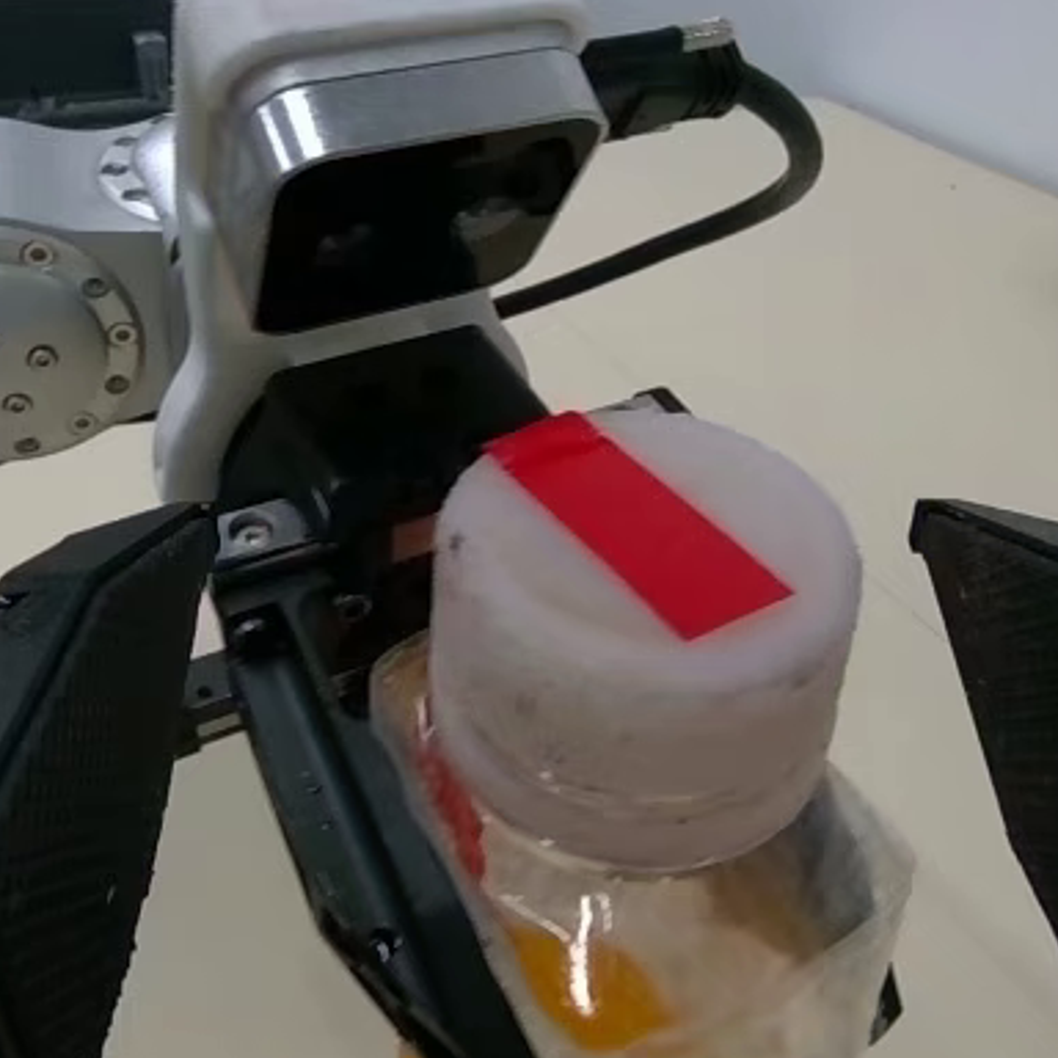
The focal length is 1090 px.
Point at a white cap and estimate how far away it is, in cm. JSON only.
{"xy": [626, 742], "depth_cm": 8.6}
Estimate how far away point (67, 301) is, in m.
0.193
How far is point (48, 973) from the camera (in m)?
0.066
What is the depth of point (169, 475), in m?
0.177
